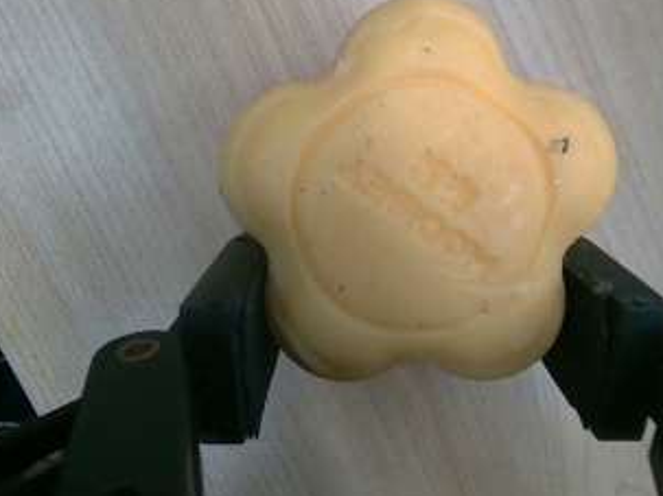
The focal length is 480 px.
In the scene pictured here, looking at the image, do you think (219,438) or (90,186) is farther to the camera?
(90,186)

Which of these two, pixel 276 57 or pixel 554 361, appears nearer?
pixel 554 361

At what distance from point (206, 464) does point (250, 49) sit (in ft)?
0.331

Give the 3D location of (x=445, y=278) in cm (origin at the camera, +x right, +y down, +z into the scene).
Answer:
(1.7, 0.5, 6.9)

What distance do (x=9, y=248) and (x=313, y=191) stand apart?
0.089 metres

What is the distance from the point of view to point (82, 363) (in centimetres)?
12.2

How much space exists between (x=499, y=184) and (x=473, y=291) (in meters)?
0.016

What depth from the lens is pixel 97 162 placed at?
0.380 feet

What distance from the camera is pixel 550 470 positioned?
0.117 metres

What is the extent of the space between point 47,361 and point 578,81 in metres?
0.143

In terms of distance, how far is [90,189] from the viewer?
0.383ft

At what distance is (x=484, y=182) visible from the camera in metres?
0.066

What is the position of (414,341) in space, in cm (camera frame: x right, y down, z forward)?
(1.3, 1.4, 7.2)

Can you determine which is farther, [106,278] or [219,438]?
[106,278]

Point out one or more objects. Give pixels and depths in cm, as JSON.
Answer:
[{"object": "yellow soap", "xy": [419, 193], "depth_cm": 6.7}]

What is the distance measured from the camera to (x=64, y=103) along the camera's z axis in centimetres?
11.5

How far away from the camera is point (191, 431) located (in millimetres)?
56

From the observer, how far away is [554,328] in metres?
0.075
